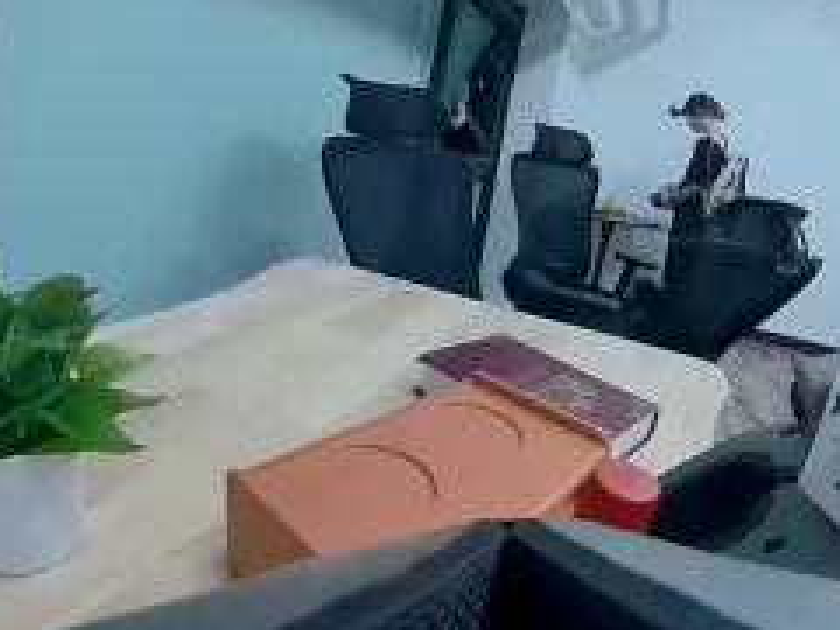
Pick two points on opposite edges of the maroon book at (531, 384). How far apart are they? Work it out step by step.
Physical span ≈ 25.9 cm
Edges: (428, 350), (657, 426)
Span in the image = √((657 - 428)² + (426 - 350)²) = 241 px
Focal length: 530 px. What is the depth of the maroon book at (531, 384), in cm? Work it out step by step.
Distance from the camera = focal length × physical span / span in the image = 530 × 25.9 / 241 = 57.0 cm
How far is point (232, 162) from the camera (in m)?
1.19
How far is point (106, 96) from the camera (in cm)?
82.5
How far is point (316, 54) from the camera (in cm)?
138.4
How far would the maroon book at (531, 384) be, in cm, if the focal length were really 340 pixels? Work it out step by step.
Distance from the camera = focal length × physical span / span in the image = 340 × 25.9 / 241 = 36.5 cm
